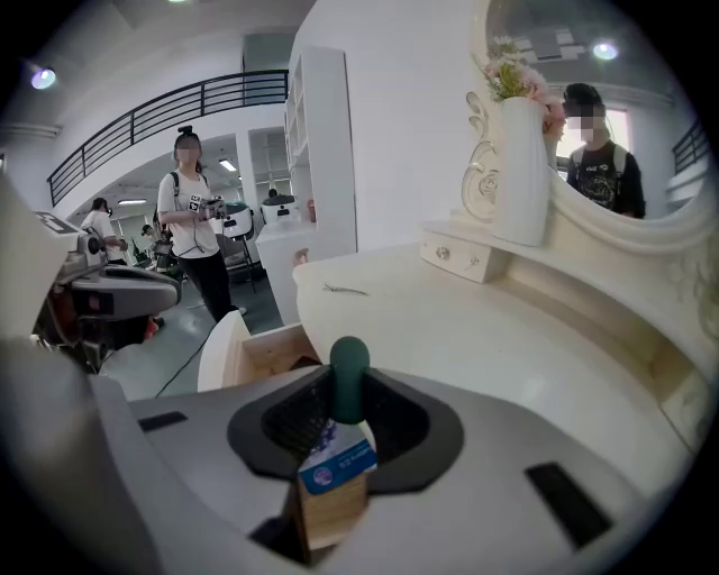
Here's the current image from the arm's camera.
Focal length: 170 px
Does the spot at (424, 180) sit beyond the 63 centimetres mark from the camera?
No.
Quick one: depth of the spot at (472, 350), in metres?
Roughly 0.160 metres from the viewpoint.
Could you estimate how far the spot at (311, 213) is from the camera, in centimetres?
I'd say 126.7 centimetres.
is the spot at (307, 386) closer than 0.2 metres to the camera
Yes.
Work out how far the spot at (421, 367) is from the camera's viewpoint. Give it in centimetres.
The spot at (421, 367) sits about 15.3 centimetres away.
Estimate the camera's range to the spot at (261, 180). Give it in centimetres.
I'd estimate 287.2 centimetres.
